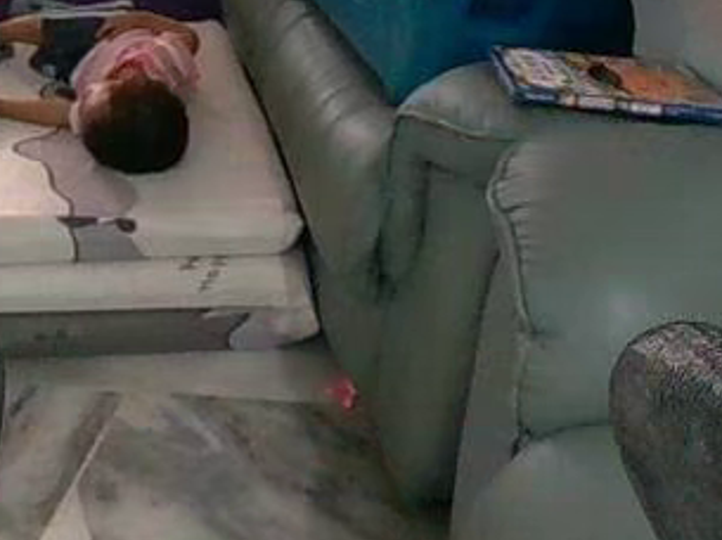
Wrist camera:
camera range to the surface at 74,427 - 1.15 m
the surface at 100,39 minus the surface at 346,171 depth - 0.45 m
depth diff the surface at 389,188 - the surface at 711,410 - 0.88 m
depth reading for the surface at 117,515 - 1.04 m
lens-to-surface at 294,526 distance - 1.06 m
distance between the surface at 74,427 and the surface at 711,410 - 1.14 m
